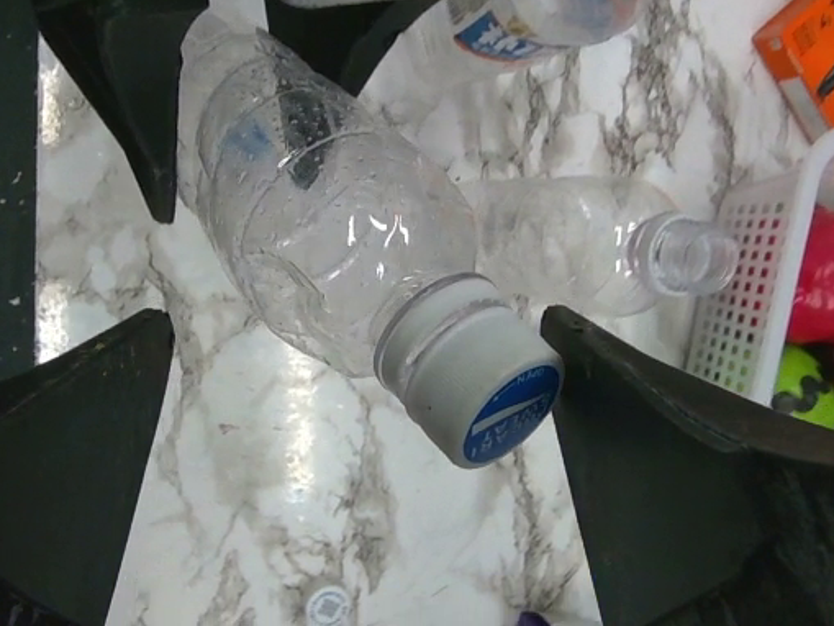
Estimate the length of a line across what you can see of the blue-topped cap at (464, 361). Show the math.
Physical span ≈ 2.8 cm
Endpoints: (408, 414), (516, 313)
Apparent span = √((516 − 408)² + (414 − 313)²) = 148 px
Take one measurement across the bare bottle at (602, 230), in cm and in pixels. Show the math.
Physical span ≈ 5.9 cm
Endpoints: (602, 177), (602, 315)
Apparent span = 315 − 177 = 138 px
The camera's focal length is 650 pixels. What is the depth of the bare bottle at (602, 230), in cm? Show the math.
Distance = focal length × physical span ÷ apparent span = 650 × 5.9 ÷ 138 = 27.8 cm
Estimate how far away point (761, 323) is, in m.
0.390
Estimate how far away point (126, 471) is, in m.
0.123
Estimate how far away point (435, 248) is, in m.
0.139
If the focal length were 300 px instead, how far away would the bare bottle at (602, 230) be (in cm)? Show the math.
Distance = focal length × physical span ÷ apparent span = 300 × 5.9 ÷ 138 = 12.8 cm
